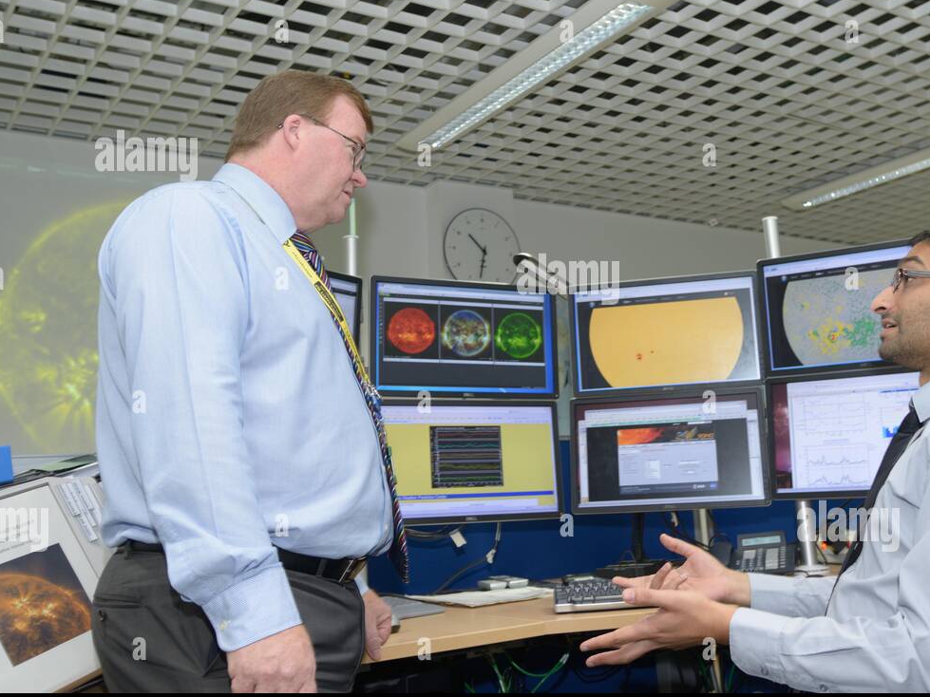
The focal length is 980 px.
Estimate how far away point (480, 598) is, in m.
2.297
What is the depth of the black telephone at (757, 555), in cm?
237.3
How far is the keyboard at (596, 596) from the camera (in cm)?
206.3
